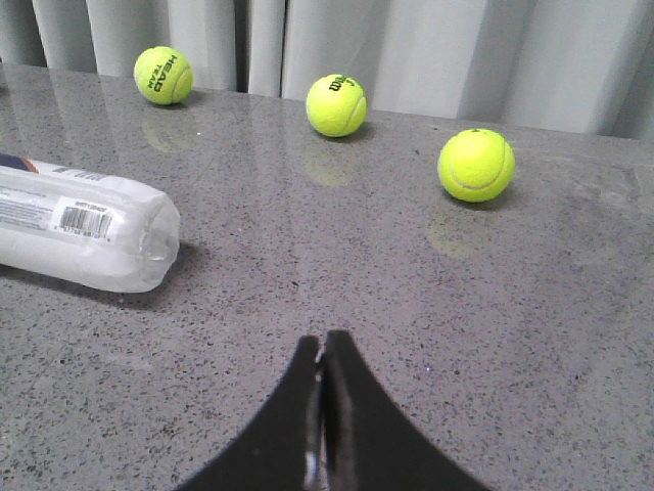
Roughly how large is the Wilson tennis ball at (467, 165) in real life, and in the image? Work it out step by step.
Actual size ~ 6.6 cm
Opposite edges: (437, 165), (514, 165)
Size in pixels = 514 - 437 = 77 px
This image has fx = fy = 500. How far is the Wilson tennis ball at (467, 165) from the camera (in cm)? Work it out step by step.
Distance from the camera = focal length * actual size / size in pixels = 500 * 6.6 / 77 = 42.9 cm
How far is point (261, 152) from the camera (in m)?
0.537
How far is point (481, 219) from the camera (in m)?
0.457
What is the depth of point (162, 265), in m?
0.345
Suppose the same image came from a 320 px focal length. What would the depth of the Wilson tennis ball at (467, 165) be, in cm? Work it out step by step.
Distance from the camera = focal length * actual size / size in pixels = 320 * 6.6 / 77 = 27.4 cm
